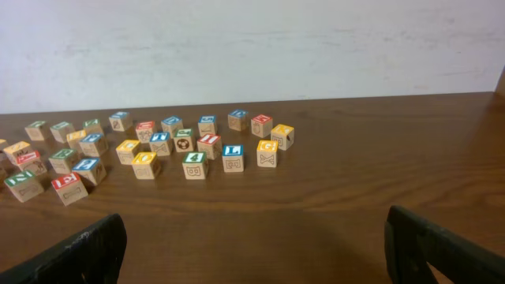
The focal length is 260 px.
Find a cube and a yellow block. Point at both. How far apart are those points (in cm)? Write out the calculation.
Cube: pixel (67, 184), depth ≈ 34.3 cm
Yellow block: pixel (267, 146), depth ≈ 39.5 cm
Difference in the image plane ≈ 27.8 cm
Depth difference = 39.5 − 34.3 = 5.2 cm
Straight-line distance = √(difference in the image plane² + depth difference²) = √(27.8² + 5.2²) = 28.3 cm
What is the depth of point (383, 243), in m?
0.275
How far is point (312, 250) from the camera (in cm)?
27.3
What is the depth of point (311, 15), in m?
0.529
